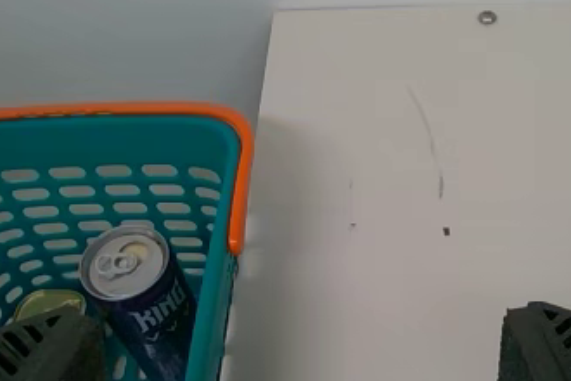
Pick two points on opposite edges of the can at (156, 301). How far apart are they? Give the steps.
Actual span ≈ 5.2 cm
Edges: (116, 332), (186, 280)
Span in the image = √((186 - 116)² + (332 - 280)²) = 87 px
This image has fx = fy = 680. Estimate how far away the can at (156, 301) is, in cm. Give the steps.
Depth = focal length × actual span / span in the image = 680 × 5.2 / 87 = 40.6 cm
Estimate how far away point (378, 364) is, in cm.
37.3
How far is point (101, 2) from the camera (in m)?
0.544
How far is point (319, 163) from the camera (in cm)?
45.5
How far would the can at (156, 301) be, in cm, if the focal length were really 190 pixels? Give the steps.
Depth = focal length × actual span / span in the image = 190 × 5.2 / 87 = 11.4 cm
